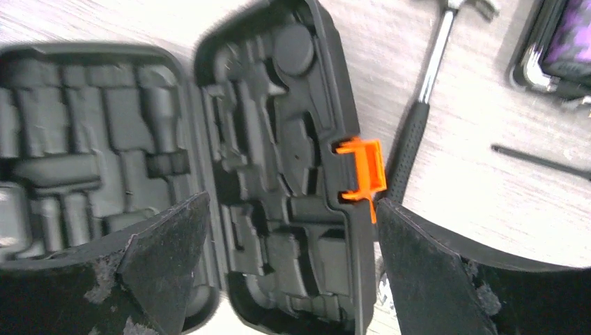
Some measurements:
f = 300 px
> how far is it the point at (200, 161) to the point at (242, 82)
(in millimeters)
80 mm
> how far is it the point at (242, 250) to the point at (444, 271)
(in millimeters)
217 mm
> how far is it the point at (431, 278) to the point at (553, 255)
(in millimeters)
263 mm
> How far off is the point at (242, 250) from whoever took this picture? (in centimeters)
27.3 cm
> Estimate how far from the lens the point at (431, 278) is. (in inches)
3.5 in
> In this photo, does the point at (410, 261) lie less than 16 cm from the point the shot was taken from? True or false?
true
